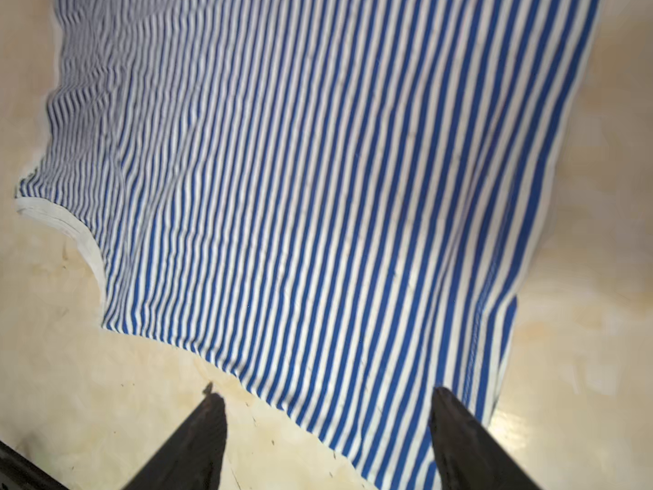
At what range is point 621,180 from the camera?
14.5 centimetres

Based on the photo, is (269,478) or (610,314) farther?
(269,478)

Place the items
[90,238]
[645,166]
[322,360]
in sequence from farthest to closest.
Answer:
1. [90,238]
2. [322,360]
3. [645,166]

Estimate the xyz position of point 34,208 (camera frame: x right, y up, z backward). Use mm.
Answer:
(-355, 42, -373)

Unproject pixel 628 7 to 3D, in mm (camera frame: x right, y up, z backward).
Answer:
(145, 106, -141)

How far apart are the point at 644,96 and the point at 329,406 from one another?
0.775ft

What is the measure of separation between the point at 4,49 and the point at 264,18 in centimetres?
42.8

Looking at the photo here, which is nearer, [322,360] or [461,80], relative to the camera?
[461,80]

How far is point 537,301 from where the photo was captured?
0.531 ft

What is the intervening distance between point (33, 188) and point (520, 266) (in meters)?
0.512

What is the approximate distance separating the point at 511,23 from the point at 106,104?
360 millimetres

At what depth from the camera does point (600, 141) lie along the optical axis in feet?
0.485

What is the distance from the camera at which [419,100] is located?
7.19 inches

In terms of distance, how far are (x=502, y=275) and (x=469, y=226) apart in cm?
3.0

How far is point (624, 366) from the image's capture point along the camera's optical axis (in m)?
0.148

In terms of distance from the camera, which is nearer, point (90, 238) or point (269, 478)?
point (269, 478)

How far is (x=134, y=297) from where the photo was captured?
29.7 cm

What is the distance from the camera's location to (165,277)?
28.1cm

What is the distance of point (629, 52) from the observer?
0.142m

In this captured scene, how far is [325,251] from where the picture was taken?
21.2 centimetres

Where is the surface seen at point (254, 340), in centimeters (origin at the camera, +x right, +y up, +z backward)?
(-5.5, -6.9, -24.0)

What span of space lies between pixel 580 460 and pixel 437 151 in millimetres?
167

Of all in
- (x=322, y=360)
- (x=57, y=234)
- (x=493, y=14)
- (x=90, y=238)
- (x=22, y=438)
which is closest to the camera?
(x=493, y=14)
